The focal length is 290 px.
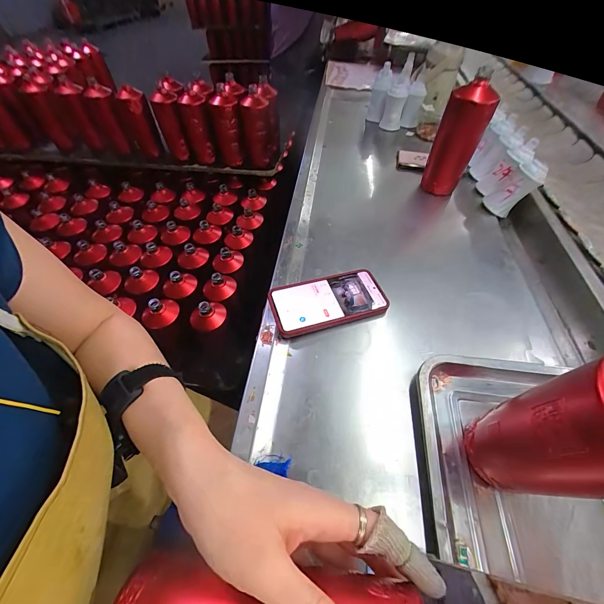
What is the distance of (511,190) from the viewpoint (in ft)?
1.89

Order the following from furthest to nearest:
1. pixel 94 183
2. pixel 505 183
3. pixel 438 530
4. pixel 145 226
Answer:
1. pixel 94 183
2. pixel 145 226
3. pixel 505 183
4. pixel 438 530

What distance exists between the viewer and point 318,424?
0.33 meters

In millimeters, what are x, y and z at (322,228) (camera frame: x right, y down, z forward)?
(84, -299, 1163)

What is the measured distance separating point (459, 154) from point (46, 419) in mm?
732

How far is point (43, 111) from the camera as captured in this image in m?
0.98

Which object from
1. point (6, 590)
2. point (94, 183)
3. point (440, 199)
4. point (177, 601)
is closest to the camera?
point (6, 590)

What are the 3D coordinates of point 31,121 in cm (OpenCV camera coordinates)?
(-95.5, -63.7, 100.5)

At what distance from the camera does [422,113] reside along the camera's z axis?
2.817ft

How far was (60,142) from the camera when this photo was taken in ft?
3.31

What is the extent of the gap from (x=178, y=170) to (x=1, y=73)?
0.73 meters

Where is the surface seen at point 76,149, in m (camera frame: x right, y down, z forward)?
(-0.810, -0.547, 1.023)

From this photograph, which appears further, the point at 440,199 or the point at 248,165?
the point at 248,165

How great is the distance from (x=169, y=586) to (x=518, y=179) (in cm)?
76.1

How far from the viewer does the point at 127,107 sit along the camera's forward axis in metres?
0.88

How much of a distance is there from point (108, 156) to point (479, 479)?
133.9 cm

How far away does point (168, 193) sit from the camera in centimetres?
92.0

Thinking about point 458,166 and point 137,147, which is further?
point 137,147

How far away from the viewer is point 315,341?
402mm

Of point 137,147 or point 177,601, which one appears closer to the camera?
point 177,601

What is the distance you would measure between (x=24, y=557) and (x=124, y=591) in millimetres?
75

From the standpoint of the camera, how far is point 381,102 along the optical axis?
0.88 metres

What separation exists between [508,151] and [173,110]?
92.5 cm
